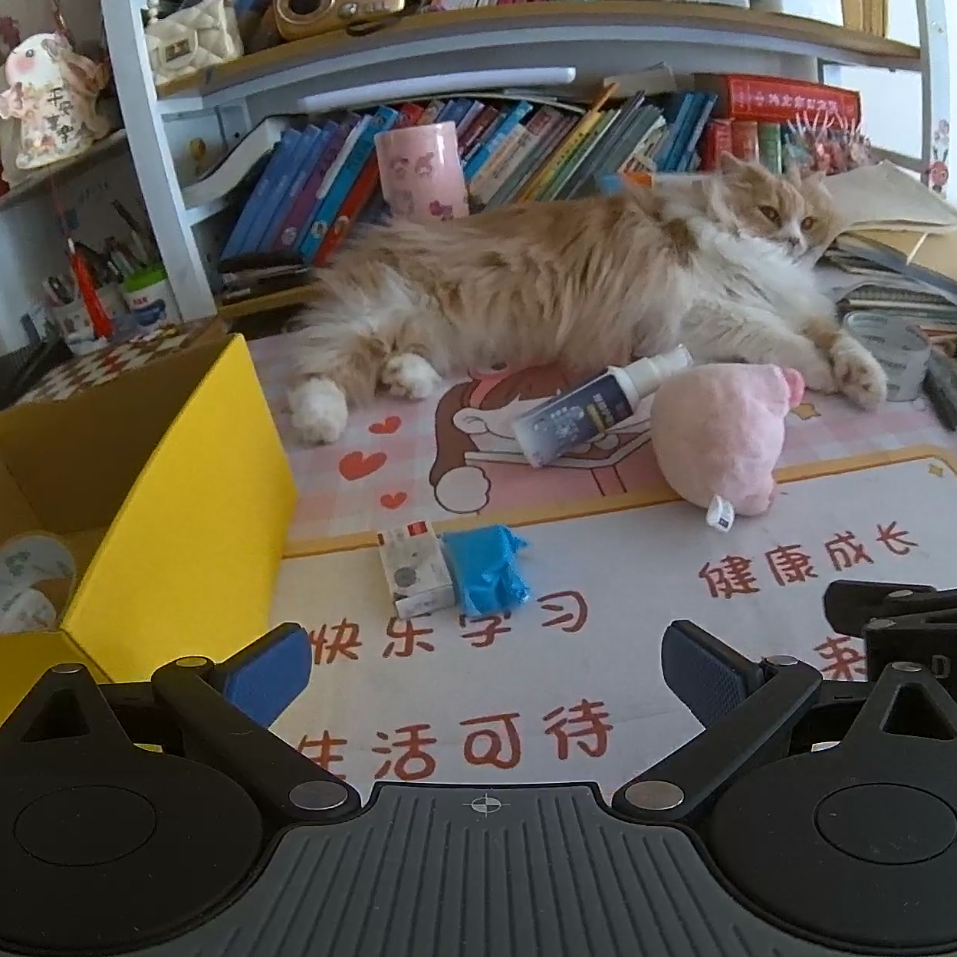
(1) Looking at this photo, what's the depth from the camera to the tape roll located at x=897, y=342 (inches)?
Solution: About 14.5 in
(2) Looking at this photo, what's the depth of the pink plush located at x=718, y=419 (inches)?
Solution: About 10.3 in
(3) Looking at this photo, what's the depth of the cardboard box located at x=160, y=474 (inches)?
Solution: About 7.7 in
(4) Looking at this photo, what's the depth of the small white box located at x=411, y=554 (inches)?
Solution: About 11.2 in
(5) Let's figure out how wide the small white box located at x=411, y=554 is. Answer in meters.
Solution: About 0.030 m
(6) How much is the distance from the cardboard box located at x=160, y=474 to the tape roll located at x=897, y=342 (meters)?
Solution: About 0.505 m
